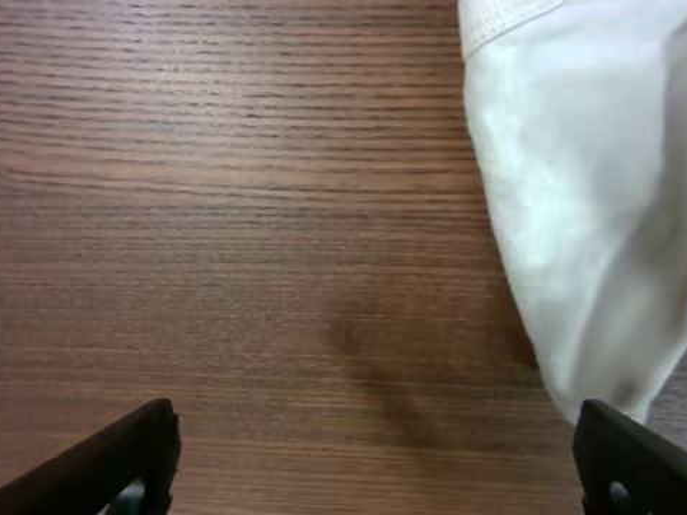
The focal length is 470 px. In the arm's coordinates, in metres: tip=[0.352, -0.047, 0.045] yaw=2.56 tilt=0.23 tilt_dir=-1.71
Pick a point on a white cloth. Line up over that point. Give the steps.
White cloth: at (651, 105)
Going straight down, the gripper lands at: (395, 321)
Error right in the picture ≈ 0.069 m
Error up in the picture ≈ 0.067 m
Picture right, in the arm's axes = (cos(yaw), sin(yaw)) = (cos(2.56), sin(2.56)) = (-0.836, 0.549)
Picture up, in the arm's axes = (-sin(yaw), cos(yaw)) = (-0.549, -0.836)
Move = error right · picture right + error up · picture up = 0.069 · (-0.836, 0.549) + 0.067 · (-0.549, -0.836) = (-0.094, -0.018) m
New position = tip + move = (0.352, -0.047) + (-0.094, -0.018) = (0.258, -0.065) m
Length of the move = √((-0.094)² + (-0.018)²) = 0.096 m
Already lined up (within 0.02 m)? 0.096 ≥ 0.02, so no
